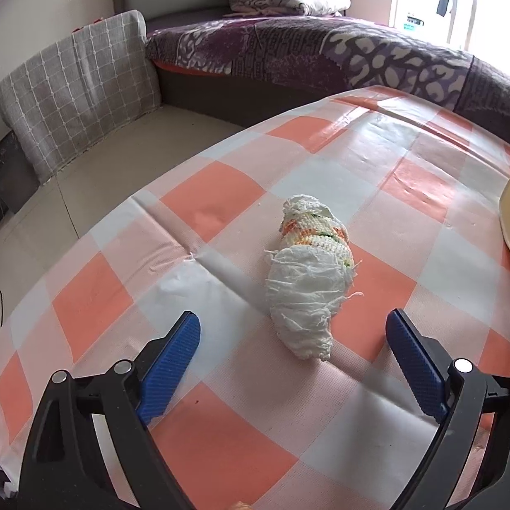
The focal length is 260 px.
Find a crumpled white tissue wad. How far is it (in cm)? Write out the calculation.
Pixel: (308, 278)
Endpoints: (269, 269), (350, 287)
Span in the image = √((350 − 269)² + (287 − 269)²) = 83 px
True span ≈ 3.6 cm
Depth = focal length × true span / span in the image = 260 × 3.6 / 83 = 11.3 cm
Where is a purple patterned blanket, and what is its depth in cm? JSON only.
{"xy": [339, 50], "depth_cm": 38.9}
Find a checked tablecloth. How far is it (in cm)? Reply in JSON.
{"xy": [224, 203], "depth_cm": 16.1}
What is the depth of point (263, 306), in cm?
12.2
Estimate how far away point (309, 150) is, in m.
0.199
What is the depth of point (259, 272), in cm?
13.3
